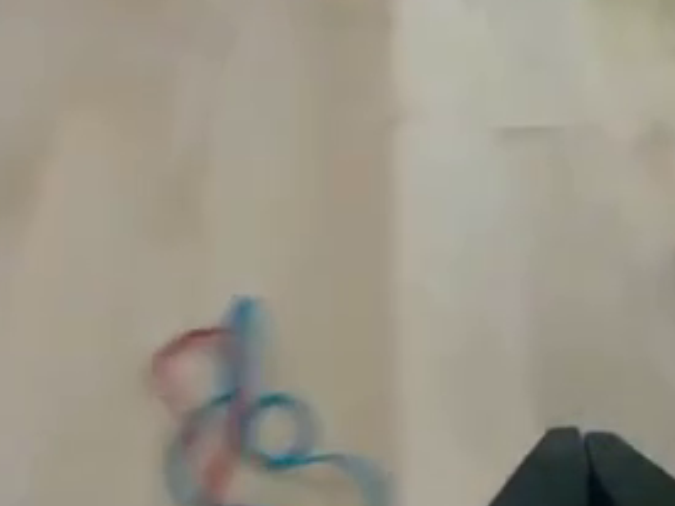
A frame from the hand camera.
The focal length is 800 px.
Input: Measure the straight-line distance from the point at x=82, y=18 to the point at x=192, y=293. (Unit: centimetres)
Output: 16.7 centimetres
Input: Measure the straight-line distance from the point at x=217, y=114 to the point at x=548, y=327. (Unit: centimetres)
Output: 17.2 centimetres
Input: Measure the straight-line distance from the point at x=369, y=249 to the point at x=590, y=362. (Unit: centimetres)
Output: 9.6 centimetres
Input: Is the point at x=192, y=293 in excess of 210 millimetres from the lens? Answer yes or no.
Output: yes
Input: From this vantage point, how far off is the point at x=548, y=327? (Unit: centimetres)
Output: 28.4 centimetres
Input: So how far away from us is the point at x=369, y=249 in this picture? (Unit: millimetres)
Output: 314 millimetres
